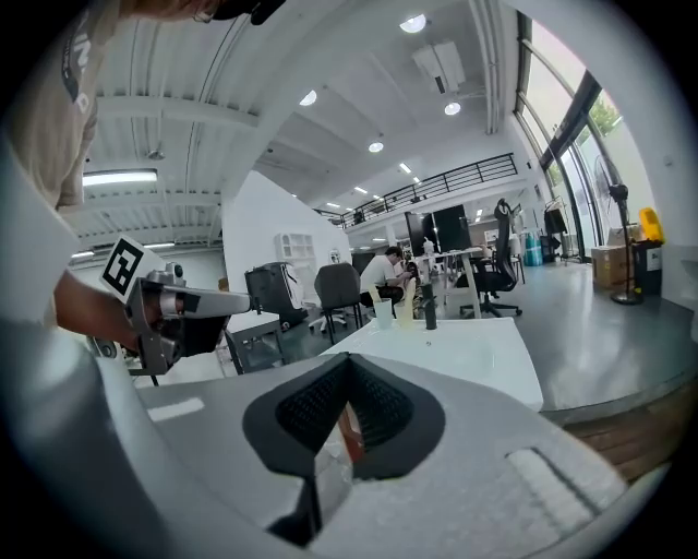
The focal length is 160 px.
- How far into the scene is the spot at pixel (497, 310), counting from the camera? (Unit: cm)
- 124.3 centimeters.
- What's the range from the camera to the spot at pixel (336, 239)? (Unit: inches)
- 203.1 inches.
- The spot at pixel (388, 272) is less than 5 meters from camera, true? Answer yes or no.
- Yes.
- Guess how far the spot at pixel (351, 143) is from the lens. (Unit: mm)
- 5198 millimeters.
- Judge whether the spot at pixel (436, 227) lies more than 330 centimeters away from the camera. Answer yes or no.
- No.
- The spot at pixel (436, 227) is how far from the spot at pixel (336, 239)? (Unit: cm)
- 383.3 centimeters.
